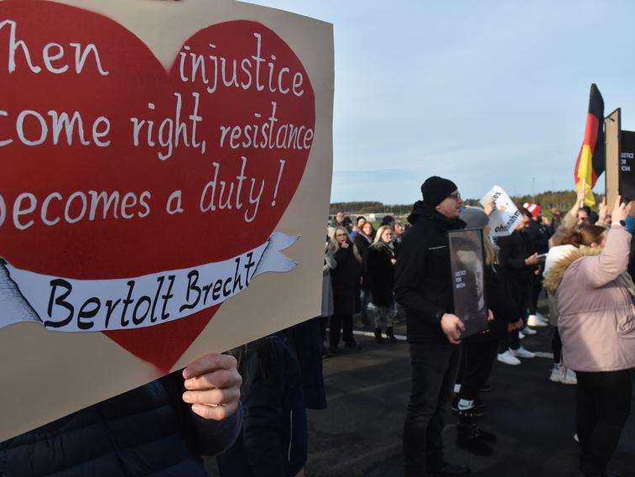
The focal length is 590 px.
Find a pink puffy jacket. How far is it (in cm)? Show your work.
Position in the image: (596, 306)
Opposite edges: (601, 370), (608, 231)
Span in pixels = √((608 - 601)² + (370 - 231)²) = 139 px
Physical span ≈ 73.0 cm
Depth = focal length · physical span / span in pixels = 590 · 73.0 / 139 = 309.9 cm
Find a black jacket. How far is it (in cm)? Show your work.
Position in the image: (425, 273)
Opposite edges: (422, 342), (427, 206)
Span in pixels = √((427 - 422)² + (342 - 206)²) = 136 px
Physical span ≈ 70.1 cm
Depth = focal length · physical span / span in pixels = 590 · 70.1 / 136 = 304.1 cm
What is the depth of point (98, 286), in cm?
138.0
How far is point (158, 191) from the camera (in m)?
1.424
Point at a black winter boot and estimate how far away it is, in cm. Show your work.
Position in the image: (471, 434)
Opposite edges: (460, 410), (481, 454)
Span in pixels = √((481 - 460)² + (454 - 410)²) = 49 px
Physical span ≈ 30.4 cm
Depth = focal length · physical span / span in pixels = 590 · 30.4 / 49 = 366.0 cm
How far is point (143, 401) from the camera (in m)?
1.615
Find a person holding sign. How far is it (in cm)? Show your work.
Position in the image: (482, 343)
Opposite edges: (472, 452), (487, 215)
Span in pixels = √((487 - 472)² + (452 - 215)²) = 237 px
Physical span ≈ 147.6 cm
Depth = focal length · physical span / span in pixels = 590 · 147.6 / 237 = 367.4 cm
